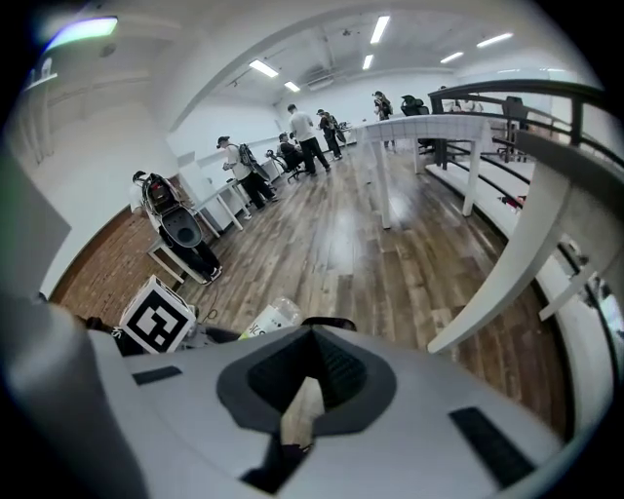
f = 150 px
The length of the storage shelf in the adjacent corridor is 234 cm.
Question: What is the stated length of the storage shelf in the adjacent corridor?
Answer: 234 cm.

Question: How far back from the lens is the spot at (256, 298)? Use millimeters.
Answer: 1093

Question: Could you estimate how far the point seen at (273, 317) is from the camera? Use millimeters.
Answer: 214

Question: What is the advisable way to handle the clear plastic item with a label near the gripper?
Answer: Grasp it gently to avoid crushing it.

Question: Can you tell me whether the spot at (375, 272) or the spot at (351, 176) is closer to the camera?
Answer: spot at (375, 272)

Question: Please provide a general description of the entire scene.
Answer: The photo shows a bright room with white walls and ceiling lights, seen through a wide-angle lens. Several people are standing or seated near tables along the far side of the room. A grey gripper fills the foreground, with a black-and-white patterned marker close to it.

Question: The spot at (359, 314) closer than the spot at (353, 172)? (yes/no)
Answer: Yes.

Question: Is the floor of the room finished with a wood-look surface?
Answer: Yes, it is.

